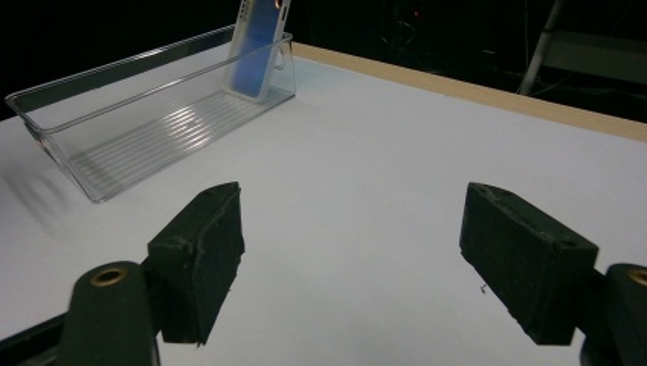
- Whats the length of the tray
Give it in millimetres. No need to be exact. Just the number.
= 255
